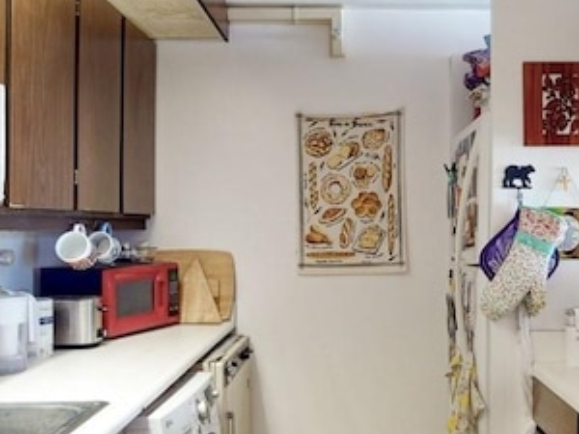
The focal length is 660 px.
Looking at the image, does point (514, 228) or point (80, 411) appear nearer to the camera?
point (80, 411)

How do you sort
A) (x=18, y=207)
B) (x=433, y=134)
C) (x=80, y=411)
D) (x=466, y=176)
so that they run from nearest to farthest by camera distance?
(x=80, y=411), (x=18, y=207), (x=466, y=176), (x=433, y=134)

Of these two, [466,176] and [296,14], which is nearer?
[466,176]

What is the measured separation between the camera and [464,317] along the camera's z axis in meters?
2.35

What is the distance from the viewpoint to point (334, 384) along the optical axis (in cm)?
300

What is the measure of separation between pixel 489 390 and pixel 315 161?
1.35 m

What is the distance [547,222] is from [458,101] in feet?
3.49

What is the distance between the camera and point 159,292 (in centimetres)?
282

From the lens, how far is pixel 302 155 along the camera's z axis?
3.01m

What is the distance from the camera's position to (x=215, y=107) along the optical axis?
3.06 m

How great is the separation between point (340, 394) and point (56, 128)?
168 cm

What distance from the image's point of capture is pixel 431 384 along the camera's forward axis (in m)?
2.94

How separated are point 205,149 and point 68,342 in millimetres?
1056

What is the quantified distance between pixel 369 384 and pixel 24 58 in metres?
1.94

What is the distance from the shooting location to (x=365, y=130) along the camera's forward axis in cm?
296

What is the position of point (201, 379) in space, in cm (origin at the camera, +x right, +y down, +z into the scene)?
(-27, 52, 217)

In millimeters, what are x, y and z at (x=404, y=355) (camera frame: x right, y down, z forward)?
(532, 637, 2957)

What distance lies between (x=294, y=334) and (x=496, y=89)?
4.92 ft

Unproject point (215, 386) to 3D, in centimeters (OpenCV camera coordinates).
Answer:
(-24, 57, 227)

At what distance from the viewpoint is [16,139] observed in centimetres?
189

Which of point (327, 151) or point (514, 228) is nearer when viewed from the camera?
point (514, 228)

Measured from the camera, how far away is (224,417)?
241 cm

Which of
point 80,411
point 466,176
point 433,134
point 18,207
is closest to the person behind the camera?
point 80,411
